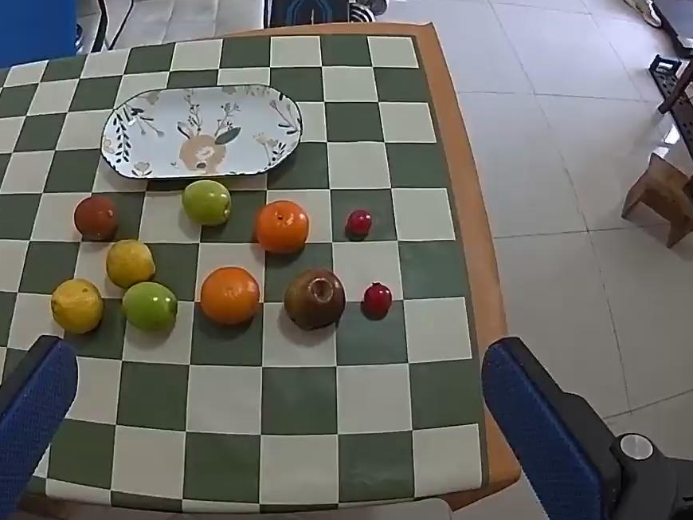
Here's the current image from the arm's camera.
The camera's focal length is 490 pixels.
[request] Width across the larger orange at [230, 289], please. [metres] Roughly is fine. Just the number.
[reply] 0.06
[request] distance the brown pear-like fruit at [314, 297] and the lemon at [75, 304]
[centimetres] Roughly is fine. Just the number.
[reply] 26
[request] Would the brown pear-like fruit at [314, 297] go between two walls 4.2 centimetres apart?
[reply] No.
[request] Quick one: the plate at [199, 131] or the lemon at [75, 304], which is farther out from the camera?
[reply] plate
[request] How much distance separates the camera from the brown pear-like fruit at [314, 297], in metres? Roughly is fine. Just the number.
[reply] 0.50
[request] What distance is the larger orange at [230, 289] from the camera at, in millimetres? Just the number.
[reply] 521
